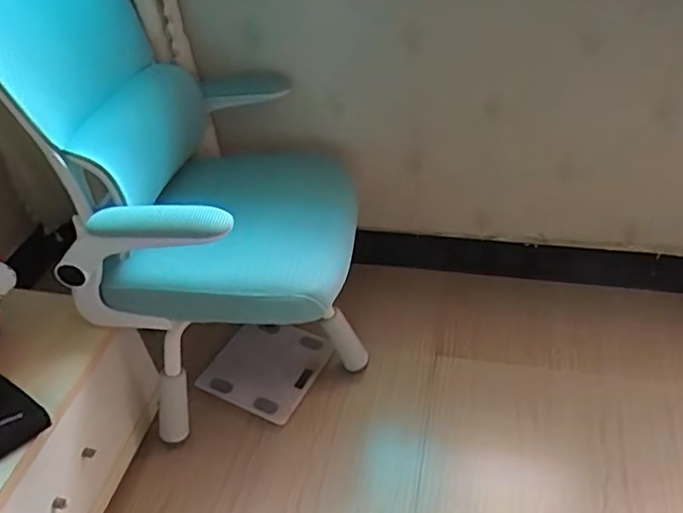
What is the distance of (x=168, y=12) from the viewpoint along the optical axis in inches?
53.75

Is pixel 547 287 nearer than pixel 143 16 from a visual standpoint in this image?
No

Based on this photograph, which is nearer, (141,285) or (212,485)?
(141,285)

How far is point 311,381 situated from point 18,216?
3.381 feet

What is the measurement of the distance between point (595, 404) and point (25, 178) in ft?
5.371

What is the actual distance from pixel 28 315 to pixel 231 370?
0.476 meters

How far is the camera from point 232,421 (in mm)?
1369

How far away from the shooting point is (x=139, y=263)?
108.6cm

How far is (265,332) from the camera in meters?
1.553

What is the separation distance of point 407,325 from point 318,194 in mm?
455

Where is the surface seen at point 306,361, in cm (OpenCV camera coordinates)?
(-8.8, 26.3, 148.5)

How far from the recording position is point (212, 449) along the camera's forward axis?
1323 millimetres

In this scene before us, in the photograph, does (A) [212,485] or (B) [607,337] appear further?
(B) [607,337]

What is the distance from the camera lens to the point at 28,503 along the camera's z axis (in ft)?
3.302

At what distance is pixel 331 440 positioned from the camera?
131.7 cm

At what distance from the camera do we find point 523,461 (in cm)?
129.9

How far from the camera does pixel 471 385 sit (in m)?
1.434

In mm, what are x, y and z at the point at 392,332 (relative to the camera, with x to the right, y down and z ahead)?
(131, 194, 1504)

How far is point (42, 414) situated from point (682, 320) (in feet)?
4.996

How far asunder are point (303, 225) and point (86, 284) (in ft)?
1.382

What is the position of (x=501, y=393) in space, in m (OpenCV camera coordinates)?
(0.383, 0.327, 1.418)

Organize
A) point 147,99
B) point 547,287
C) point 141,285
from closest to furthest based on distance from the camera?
point 141,285, point 147,99, point 547,287

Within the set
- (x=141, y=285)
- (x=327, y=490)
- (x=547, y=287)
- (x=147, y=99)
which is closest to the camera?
(x=141, y=285)
